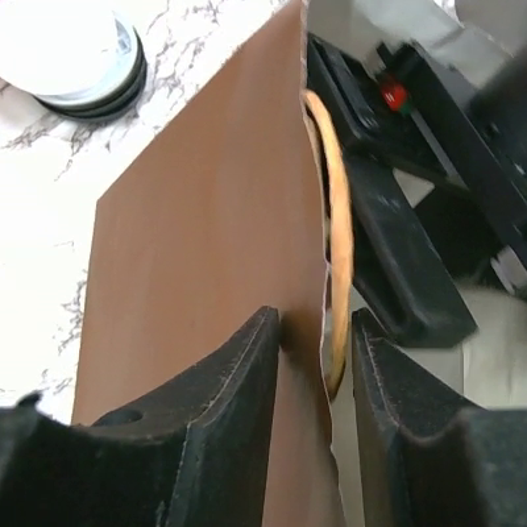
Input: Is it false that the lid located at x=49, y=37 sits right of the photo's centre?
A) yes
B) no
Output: A) yes
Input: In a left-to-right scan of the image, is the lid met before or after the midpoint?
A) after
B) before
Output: B) before
